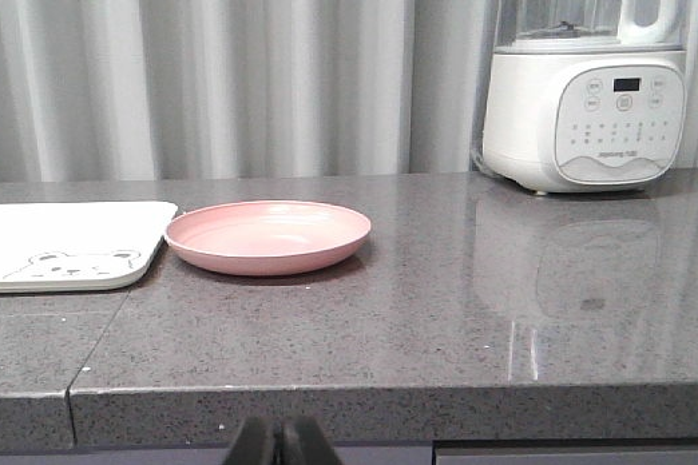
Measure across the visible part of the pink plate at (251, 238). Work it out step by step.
Physical size ~ 18.4 cm
Edge pixels: (166, 238), (365, 238)
Size in pixels = 365 - 166 = 199 px
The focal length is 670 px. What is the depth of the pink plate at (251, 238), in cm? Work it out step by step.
Depth = focal length * physical size / size in pixels = 670 * 18.4 / 199 = 61.9 cm
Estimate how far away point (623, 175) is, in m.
0.772
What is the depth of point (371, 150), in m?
1.004
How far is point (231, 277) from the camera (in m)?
0.571
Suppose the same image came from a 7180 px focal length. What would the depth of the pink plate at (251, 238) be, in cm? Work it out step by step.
Depth = focal length * physical size / size in pixels = 7180 * 18.4 / 199 = 663.9 cm
